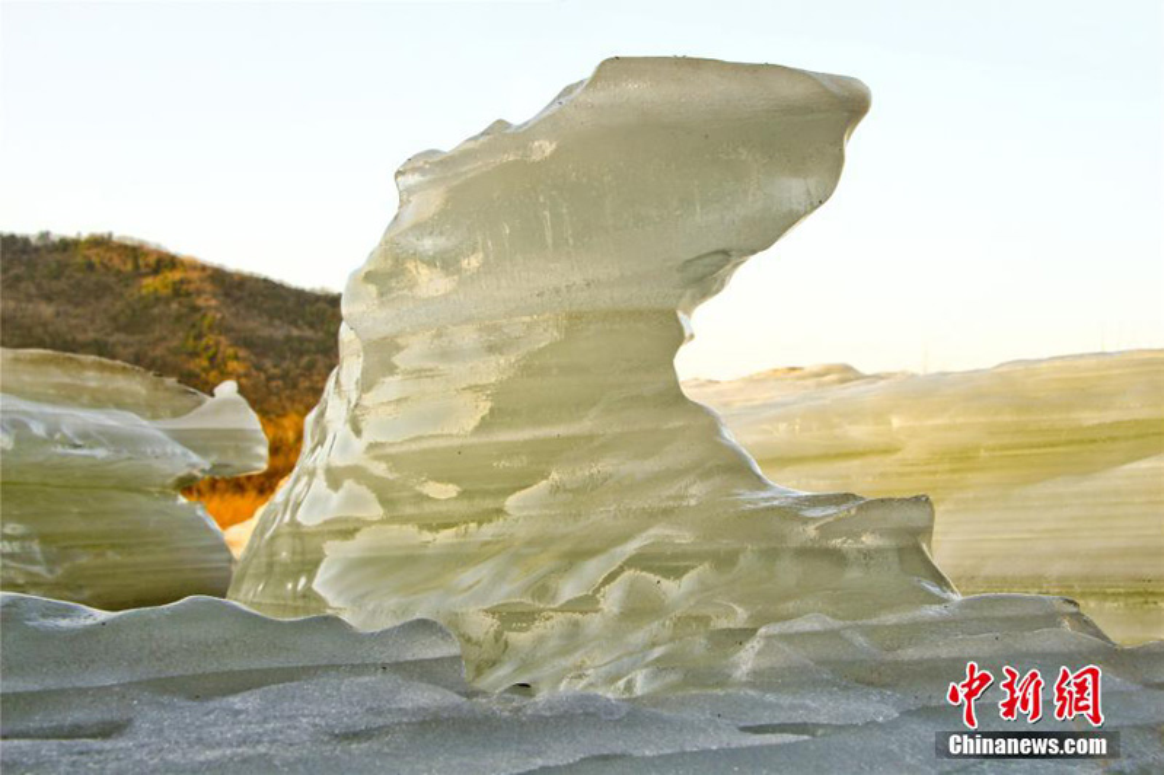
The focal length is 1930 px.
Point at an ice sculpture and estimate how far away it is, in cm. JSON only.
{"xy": [580, 396], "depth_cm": 424.5}
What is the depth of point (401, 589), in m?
4.259
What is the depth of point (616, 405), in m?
4.230
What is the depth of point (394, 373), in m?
4.472
